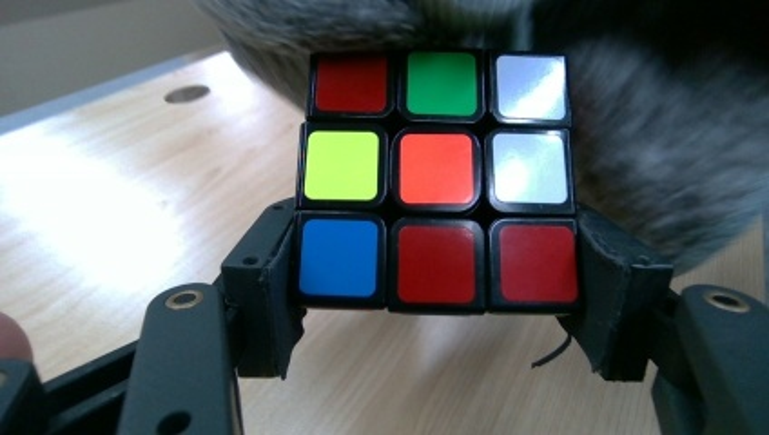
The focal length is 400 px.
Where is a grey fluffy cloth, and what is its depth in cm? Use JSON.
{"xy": [668, 58], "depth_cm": 10.5}
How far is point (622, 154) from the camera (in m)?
0.113
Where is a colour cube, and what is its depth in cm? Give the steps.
Pixel: (436, 227)
Opposite edges: (298, 182), (572, 182)
Apparent size = 572 - 298 = 274 px
Actual size ≈ 6.1 cm
Depth = focal length × actual size / apparent size = 400 × 6.1 / 274 = 8.9 cm
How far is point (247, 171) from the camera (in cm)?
31.2
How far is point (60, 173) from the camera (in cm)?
32.5
